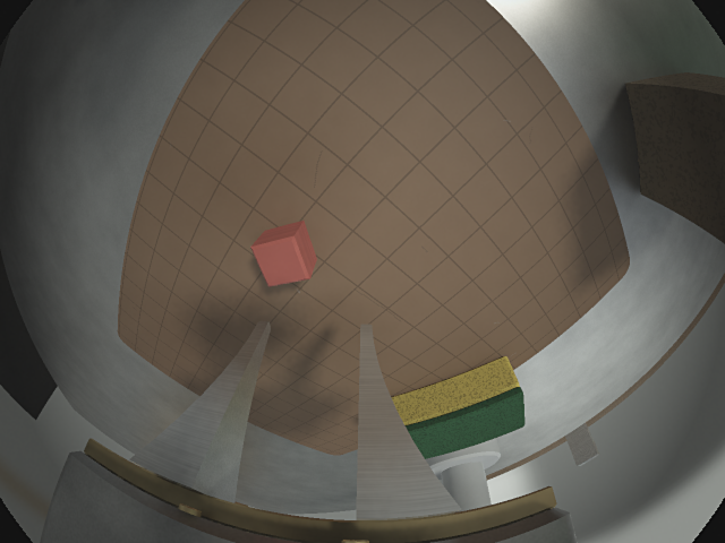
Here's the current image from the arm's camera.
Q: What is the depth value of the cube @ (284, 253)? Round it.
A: 0.09 metres.
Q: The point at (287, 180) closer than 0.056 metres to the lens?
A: No.
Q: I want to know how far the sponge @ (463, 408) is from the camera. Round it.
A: 0.13 metres.
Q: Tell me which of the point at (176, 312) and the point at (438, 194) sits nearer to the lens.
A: The point at (438, 194).
